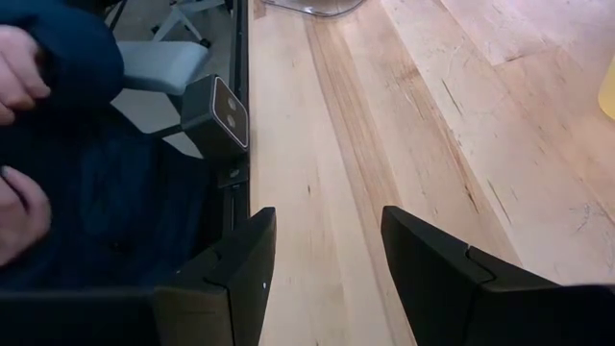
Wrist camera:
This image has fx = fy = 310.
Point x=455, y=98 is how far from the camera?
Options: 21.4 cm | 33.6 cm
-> 21.4 cm
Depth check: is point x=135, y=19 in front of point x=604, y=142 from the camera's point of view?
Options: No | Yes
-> No
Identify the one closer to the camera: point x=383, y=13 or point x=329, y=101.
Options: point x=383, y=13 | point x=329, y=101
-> point x=329, y=101
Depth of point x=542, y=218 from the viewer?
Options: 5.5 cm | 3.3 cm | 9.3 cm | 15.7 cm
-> 15.7 cm
